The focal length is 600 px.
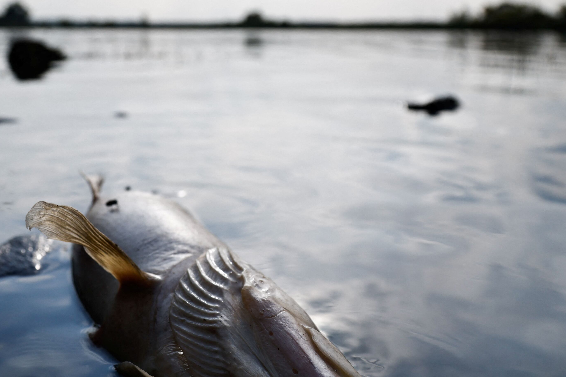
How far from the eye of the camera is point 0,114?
12.3 m

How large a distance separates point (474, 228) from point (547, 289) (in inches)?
52.7

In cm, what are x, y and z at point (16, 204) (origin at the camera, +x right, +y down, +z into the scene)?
(-279, 17, 618)

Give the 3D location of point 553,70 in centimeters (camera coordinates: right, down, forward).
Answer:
(992, -430, 2316)

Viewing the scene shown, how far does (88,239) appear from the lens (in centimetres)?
304

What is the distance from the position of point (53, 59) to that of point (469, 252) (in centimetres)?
2646

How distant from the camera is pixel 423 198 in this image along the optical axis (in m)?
6.54

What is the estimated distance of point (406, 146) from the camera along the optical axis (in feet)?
30.7

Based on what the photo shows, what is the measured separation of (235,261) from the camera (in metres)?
3.17

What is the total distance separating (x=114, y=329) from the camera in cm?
324

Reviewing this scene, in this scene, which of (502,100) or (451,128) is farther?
(502,100)

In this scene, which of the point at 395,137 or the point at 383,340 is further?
the point at 395,137

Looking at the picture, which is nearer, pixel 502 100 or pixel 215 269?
pixel 215 269

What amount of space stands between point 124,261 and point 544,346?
2.43 meters

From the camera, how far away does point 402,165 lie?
26.6ft

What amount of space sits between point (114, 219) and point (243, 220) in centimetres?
177

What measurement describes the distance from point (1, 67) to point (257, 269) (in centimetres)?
2398

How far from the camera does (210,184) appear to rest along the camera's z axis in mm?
7131

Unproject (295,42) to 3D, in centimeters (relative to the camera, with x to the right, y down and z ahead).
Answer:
(107, -1302, 5524)

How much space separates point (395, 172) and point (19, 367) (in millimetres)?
5495

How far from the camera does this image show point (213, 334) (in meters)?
2.68

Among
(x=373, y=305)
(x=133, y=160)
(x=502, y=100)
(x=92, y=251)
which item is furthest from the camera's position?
(x=502, y=100)

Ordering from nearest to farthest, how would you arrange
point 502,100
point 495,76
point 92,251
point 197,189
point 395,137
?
point 92,251 → point 197,189 → point 395,137 → point 502,100 → point 495,76
